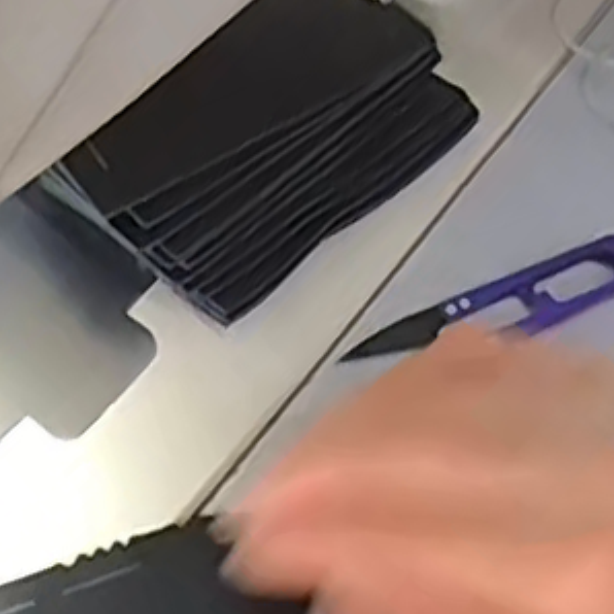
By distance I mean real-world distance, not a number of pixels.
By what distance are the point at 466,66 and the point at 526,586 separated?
0.201 m

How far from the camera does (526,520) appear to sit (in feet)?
0.799

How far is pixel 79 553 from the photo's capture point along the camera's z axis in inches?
11.76

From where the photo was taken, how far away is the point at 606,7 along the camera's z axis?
441 mm

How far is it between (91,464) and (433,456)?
0.103m

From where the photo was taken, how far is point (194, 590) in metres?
0.300

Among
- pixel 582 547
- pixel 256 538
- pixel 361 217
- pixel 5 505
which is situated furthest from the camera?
pixel 361 217

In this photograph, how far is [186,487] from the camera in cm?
31.3

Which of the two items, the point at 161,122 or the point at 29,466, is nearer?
the point at 29,466

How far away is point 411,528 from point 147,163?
23.1 centimetres

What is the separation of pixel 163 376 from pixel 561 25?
0.666 feet

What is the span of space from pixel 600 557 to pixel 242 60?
24.5 cm

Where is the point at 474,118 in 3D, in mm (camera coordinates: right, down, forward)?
(55, -62, 389)

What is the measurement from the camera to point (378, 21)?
40.9 cm

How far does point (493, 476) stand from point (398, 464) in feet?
0.069

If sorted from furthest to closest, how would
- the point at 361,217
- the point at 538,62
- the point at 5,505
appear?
the point at 538,62 → the point at 361,217 → the point at 5,505

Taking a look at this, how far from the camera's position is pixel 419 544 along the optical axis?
0.251m

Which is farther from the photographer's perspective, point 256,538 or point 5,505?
point 5,505

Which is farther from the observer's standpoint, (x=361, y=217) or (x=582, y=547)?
(x=361, y=217)

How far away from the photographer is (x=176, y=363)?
1.092 feet

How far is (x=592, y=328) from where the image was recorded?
361 mm

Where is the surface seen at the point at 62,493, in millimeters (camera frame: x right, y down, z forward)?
(-65, 49, 306)

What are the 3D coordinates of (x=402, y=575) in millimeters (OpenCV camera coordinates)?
(20, 57, 253)
